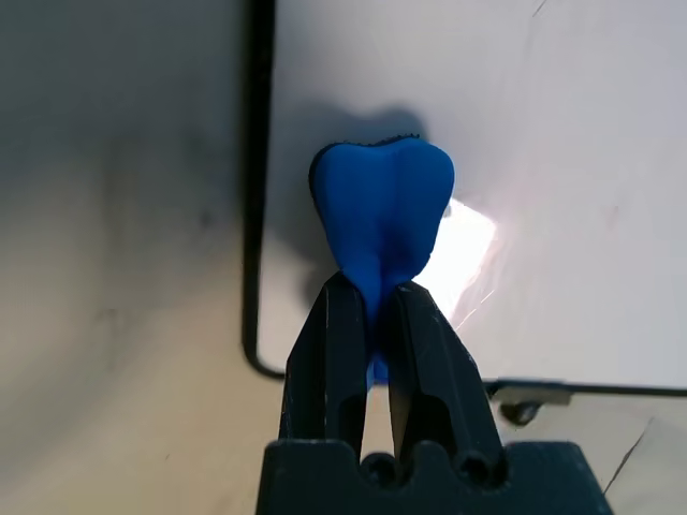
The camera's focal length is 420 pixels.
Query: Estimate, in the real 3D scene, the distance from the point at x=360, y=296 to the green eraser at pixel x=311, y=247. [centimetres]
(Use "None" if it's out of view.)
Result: None
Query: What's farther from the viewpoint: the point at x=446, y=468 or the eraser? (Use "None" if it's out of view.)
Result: the eraser
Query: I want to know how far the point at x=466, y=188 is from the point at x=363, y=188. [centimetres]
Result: approximately 4 centimeters
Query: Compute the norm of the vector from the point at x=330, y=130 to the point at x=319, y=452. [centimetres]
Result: approximately 8 centimeters
